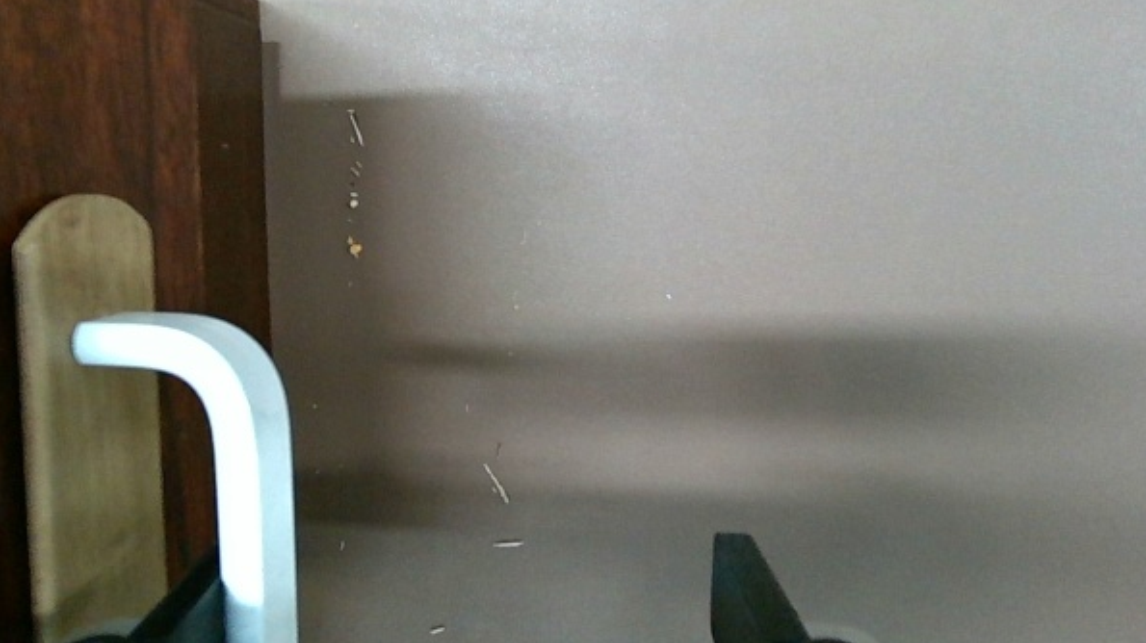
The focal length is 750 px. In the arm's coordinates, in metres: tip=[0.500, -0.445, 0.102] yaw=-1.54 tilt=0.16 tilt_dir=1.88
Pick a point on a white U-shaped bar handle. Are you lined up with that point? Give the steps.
White U-shaped bar handle: pixel (208, 353)
Where the gripper would land: (558, 398)
Offset right in the picture ≈ -0.036 m
Offset up in the picture ≈ 0.054 m
Picture right, in the arm's axes = (cos(yaw), sin(yaw)) = (cos(-1.54), sin(-1.54)) = (0.031, -1.000)
Picture up, in the arm's axes = (-sin(yaw), cos(yaw)) = (1.000, 0.031)
Move = offset right * picture right + offset up * picture up = -0.036 * (0.031, -1.000) + 0.054 * (1.000, 0.031) = (0.053, 0.038) m
Target = tip + move = (0.500, -0.445) + (0.053, 0.038) = (0.553, -0.407) m
Length of the move = sqrt(0.053^2 + 0.038^2) = 0.065 m
Lined up (within 0.02 m)? 0.065 >= 0.02, so no
